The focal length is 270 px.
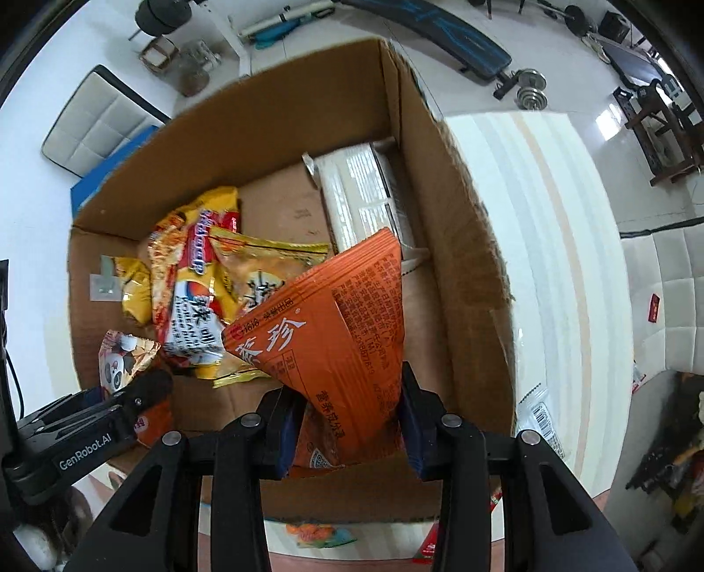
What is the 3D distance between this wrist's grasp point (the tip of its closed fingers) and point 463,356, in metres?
0.076

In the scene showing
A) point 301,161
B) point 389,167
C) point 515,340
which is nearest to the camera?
point 515,340

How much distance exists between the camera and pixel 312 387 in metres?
0.086

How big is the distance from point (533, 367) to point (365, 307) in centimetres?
19.2

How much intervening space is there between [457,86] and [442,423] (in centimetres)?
131.4

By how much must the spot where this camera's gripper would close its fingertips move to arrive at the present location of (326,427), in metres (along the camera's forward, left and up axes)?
(-0.033, 0.010, -0.013)

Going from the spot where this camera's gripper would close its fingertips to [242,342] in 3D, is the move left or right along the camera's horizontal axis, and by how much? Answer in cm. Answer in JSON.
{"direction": "left", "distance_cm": 3.8}

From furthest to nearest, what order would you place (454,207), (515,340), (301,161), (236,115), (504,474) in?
(301,161) → (236,115) → (454,207) → (515,340) → (504,474)

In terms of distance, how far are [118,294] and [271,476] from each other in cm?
29.3

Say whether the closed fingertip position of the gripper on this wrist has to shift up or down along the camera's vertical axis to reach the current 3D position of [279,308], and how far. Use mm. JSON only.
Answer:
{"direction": "up", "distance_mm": 33}

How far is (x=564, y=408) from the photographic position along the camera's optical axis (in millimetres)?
181

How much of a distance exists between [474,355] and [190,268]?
21.6cm

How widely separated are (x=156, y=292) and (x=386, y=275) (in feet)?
0.726

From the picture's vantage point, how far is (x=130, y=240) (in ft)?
0.799

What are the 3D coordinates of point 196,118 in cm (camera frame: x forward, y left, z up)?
(12.6, 10.0, 11.6)

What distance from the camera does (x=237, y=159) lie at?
0.607ft

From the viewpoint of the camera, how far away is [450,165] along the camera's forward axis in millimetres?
101

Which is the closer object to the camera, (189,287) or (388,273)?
(388,273)

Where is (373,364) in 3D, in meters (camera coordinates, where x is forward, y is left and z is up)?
(0.089, -0.008, -0.022)

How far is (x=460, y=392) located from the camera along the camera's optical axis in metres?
0.177

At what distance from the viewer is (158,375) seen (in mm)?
137

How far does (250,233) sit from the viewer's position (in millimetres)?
224

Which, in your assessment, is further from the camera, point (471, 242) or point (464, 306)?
point (464, 306)

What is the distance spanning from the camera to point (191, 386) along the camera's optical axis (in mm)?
239

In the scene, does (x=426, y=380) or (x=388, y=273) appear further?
(x=426, y=380)

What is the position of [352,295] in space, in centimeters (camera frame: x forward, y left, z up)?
(8.6, -0.1, 0.1)

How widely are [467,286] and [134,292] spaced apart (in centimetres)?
26.9
